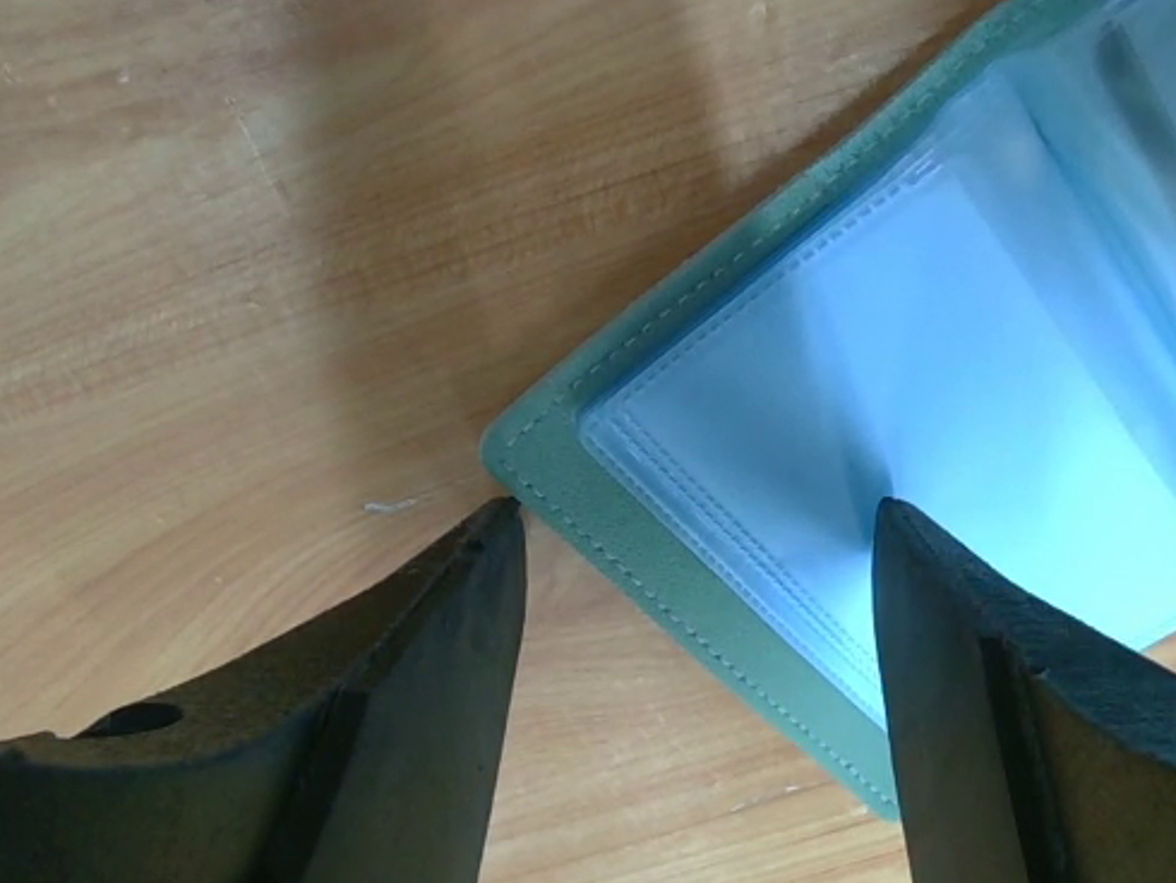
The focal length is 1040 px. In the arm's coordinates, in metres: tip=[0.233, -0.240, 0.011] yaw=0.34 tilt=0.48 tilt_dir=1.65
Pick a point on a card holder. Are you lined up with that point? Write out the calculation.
Card holder: at (1078, 320)
Spot straight below the gripper: (695, 516)
Gap right in the picture ≈ 0.053 m
Gap up in the picture ≈ 0.029 m
Picture right, in the arm's axes = (cos(yaw), sin(yaw)) = (cos(0.34), sin(0.34)) = (0.943, 0.333)
Picture up, in the arm's axes = (-sin(yaw), cos(yaw)) = (-0.333, 0.943)
Move = gap right * picture right + gap up * picture up = 0.053 * (0.943, 0.333) + 0.029 * (-0.333, 0.943) = (0.040, 0.045) m
New position = tip + move = (0.233, -0.240) + (0.040, 0.045) = (0.273, -0.195) m
Length of the move = sqrt(0.040^2 + 0.045^2) = 0.060 m
Lined up (within 0.02 m)? 0.060 >= 0.02, so no
